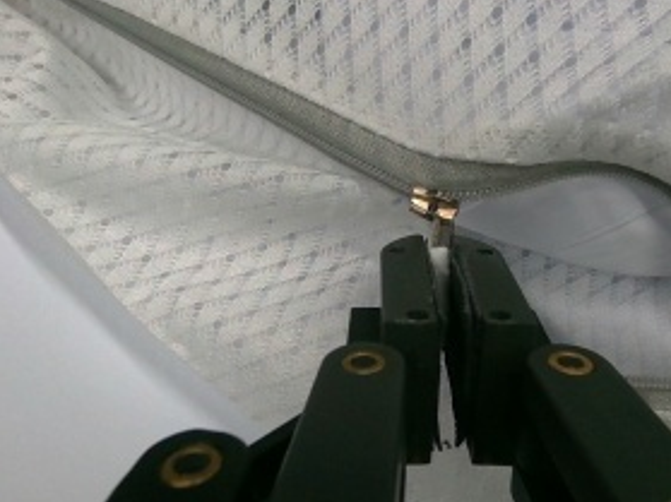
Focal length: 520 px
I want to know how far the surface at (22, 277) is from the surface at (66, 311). 1.7 cm
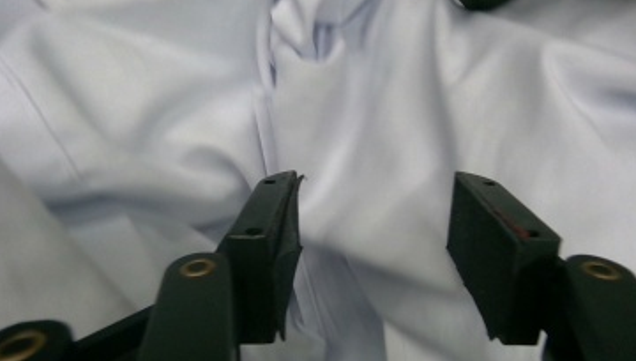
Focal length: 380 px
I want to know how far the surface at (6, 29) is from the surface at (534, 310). 29.4 cm
